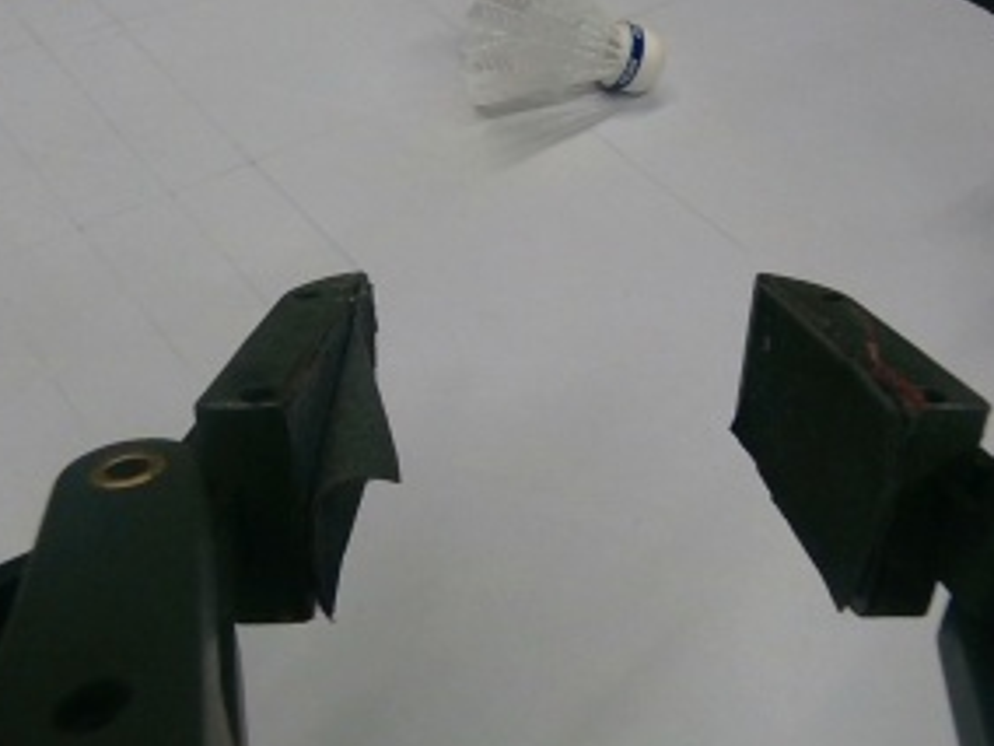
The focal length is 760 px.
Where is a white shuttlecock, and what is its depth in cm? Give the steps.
Pixel: (551, 43)
Edge pixels: (463, 38), (659, 38)
Size in the image = 659 - 463 = 196 px
Actual size ≈ 8.0 cm
Distance = focal length * actual size / size in the image = 760 * 8.0 / 196 = 31.0 cm
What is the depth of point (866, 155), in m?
0.33
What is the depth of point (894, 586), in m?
0.08
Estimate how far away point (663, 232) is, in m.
0.28
